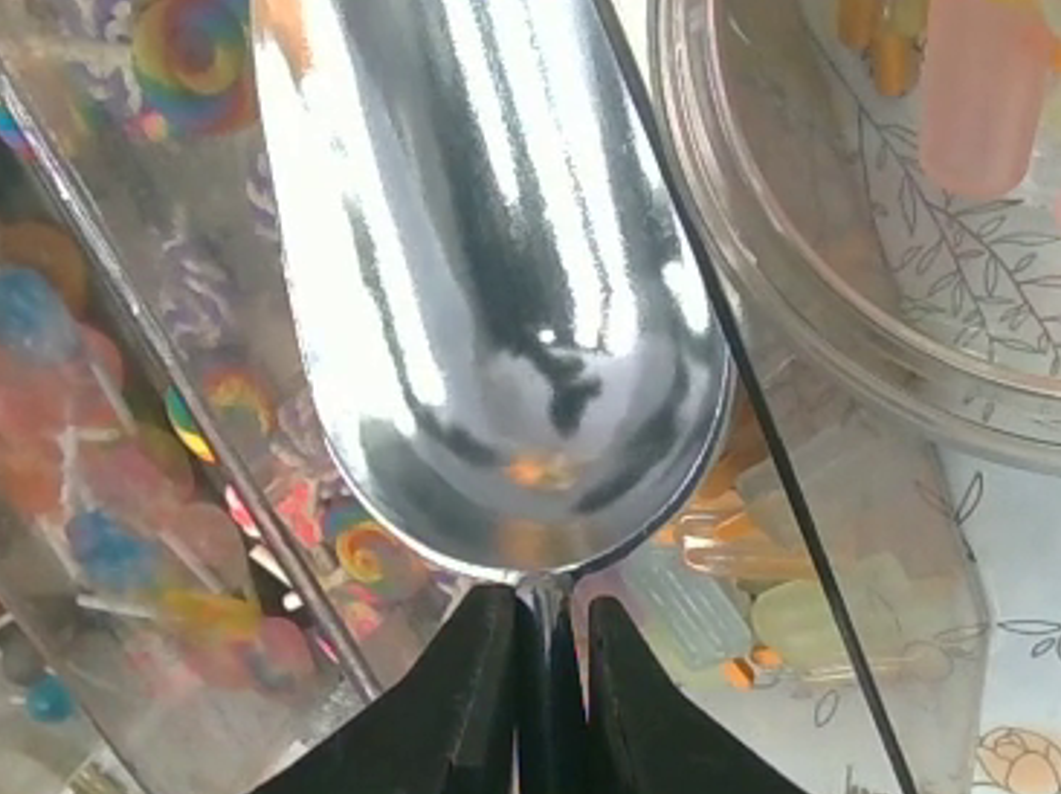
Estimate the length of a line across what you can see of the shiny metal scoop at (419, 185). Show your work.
Real size ≈ 4.5 cm
Edges: (286, 237), (627, 105)
Size in the image = √((627 − 286)² + (237 − 105)²) = 366 px
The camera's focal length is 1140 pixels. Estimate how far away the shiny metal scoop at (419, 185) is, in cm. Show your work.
Distance = focal length × real size / size in the image = 1140 × 4.5 / 366 = 14.0 cm
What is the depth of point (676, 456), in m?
0.14
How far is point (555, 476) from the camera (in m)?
0.14
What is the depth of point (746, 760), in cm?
9.0
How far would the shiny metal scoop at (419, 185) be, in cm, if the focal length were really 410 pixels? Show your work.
Distance = focal length × real size / size in the image = 410 × 4.5 / 366 = 5.0 cm
